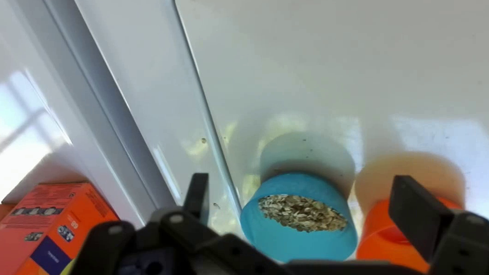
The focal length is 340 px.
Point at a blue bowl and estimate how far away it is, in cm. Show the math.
Location: (289, 244)
Endpoints: (240, 219), (350, 215)
Size in the image = sqrt((350 - 240)^2 + (219 - 215)^2) = 110 px
Physical size: about 11.7 cm
Depth = focal length * physical size / size in the image = 340 * 11.7 / 110 = 36.2 cm
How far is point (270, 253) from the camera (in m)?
0.399
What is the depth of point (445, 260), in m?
0.088
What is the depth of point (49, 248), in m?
0.395
